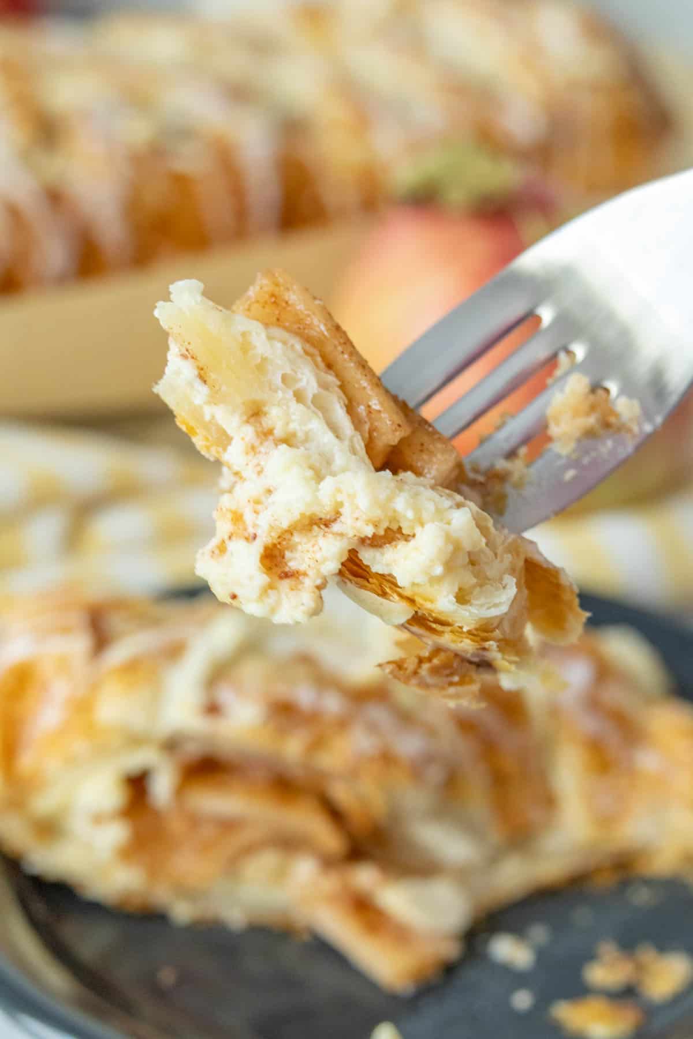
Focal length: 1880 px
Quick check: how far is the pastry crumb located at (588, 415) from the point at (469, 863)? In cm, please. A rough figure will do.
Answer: 10 centimetres
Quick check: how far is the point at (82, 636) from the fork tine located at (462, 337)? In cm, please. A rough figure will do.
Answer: 10 centimetres
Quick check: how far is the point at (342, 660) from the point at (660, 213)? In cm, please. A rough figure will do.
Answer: 11 centimetres
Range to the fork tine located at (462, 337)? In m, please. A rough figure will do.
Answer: 0.23 metres
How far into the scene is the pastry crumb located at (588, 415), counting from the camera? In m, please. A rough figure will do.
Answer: 0.22 metres
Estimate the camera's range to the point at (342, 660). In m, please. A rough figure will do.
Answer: 0.30 metres
